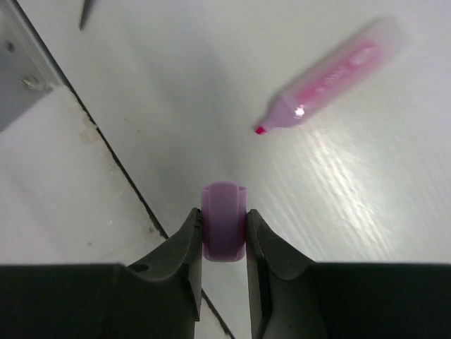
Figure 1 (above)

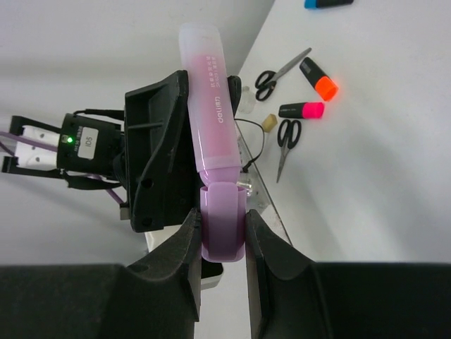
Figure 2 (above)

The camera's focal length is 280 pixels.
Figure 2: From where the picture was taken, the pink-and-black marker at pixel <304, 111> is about eighteen inches away.
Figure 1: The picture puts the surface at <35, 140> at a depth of eight inches.
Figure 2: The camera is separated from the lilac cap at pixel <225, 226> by five inches.
